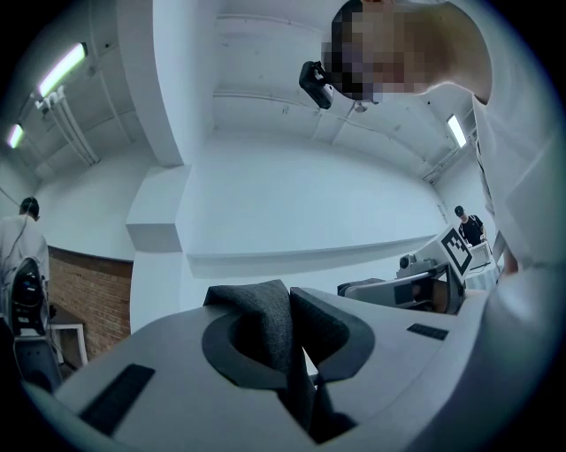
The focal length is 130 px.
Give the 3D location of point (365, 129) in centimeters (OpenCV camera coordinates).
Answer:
(123.2, -142.6, 158.5)

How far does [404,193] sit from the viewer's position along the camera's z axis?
177.3 centimetres

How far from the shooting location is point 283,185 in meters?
1.24

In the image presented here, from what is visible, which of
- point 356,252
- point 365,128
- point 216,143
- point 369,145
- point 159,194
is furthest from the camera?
point 369,145

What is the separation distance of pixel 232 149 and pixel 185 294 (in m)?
1.45

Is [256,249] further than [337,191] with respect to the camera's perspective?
No

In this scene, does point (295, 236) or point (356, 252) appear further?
point (356, 252)

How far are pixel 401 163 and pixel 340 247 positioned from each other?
269.6cm

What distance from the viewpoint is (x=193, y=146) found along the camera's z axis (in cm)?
100.4

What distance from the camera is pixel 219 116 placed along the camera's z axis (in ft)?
4.46

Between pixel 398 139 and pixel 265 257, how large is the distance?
299.6 cm

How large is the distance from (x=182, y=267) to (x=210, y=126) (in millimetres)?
1674

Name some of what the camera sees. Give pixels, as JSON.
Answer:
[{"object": "dark grey fabric strap", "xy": [264, 322]}]

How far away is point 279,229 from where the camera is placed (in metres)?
1.03

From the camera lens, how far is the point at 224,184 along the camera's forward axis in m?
1.11

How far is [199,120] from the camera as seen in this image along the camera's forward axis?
100.2 cm

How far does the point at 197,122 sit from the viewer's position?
0.98 m

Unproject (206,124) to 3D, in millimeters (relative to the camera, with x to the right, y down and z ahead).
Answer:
(-887, -1149, 1203)
